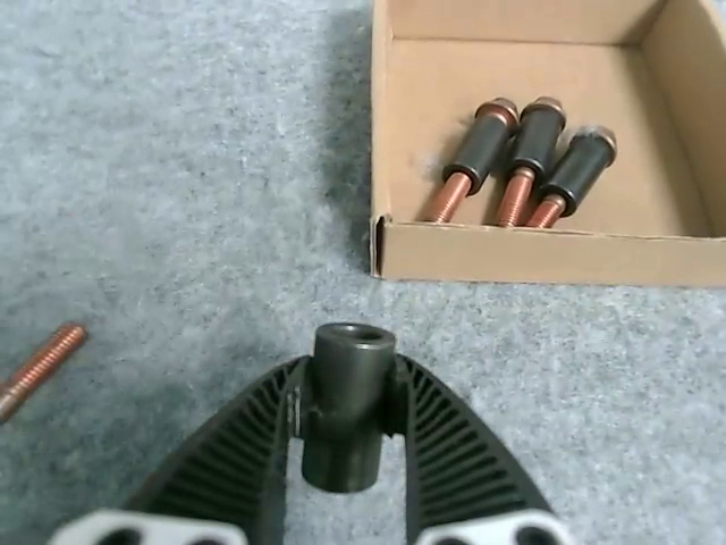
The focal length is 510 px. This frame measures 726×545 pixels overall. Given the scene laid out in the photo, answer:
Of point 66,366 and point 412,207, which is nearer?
point 66,366

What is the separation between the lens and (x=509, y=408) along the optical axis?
0.18 m

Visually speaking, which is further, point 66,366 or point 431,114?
point 431,114

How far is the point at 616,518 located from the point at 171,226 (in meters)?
0.19

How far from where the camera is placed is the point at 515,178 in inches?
8.52

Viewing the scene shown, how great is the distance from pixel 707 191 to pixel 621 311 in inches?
2.99

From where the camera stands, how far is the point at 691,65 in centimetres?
24.1

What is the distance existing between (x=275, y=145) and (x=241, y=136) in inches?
0.66

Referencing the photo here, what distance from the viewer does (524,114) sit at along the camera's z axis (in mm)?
235

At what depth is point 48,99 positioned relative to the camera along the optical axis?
244 mm

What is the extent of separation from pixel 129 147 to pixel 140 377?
11.1 cm

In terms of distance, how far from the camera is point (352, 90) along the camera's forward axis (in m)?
0.26

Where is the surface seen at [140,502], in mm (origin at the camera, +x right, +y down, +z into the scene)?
(-35, 34, 75)

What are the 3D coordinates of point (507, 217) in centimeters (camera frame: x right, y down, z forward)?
(5.3, -2.3, 20.7)

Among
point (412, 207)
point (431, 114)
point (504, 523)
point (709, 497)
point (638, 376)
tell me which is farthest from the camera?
point (431, 114)

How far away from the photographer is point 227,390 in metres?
0.18

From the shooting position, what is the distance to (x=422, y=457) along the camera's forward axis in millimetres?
93

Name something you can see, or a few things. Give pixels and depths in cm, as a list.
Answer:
- cardboard box (546,252): 18.3 cm
